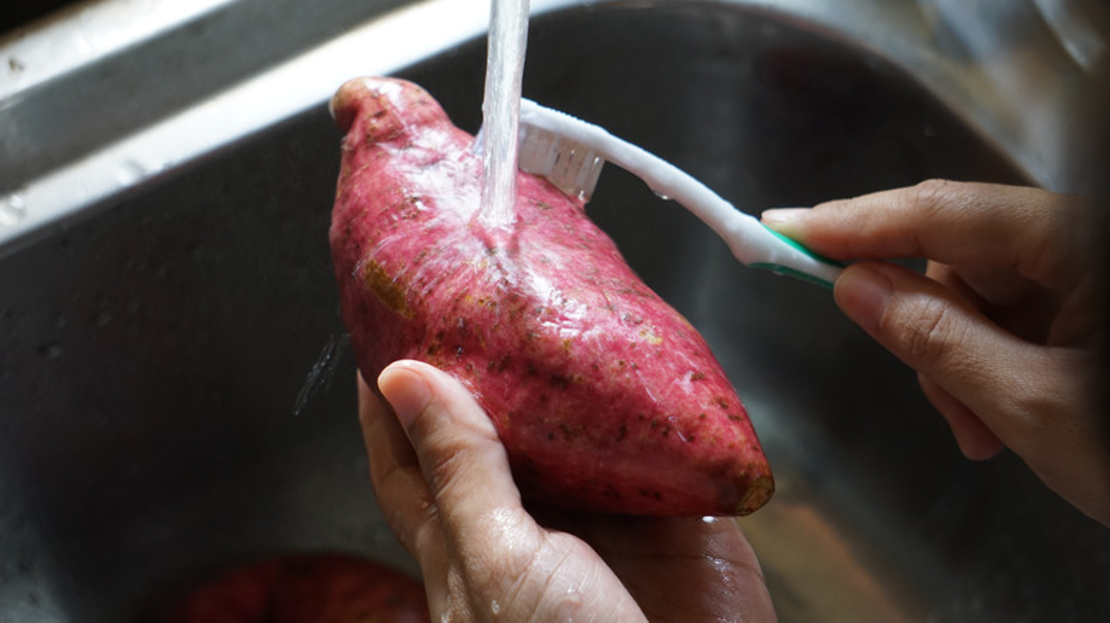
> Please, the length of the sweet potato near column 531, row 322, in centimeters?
~15.7 centimeters
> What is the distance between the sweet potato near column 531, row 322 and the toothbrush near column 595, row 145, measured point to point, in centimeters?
~7.8 centimeters
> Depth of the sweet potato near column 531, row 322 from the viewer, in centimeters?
~38.5 centimeters
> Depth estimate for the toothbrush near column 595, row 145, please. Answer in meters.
~0.438 meters
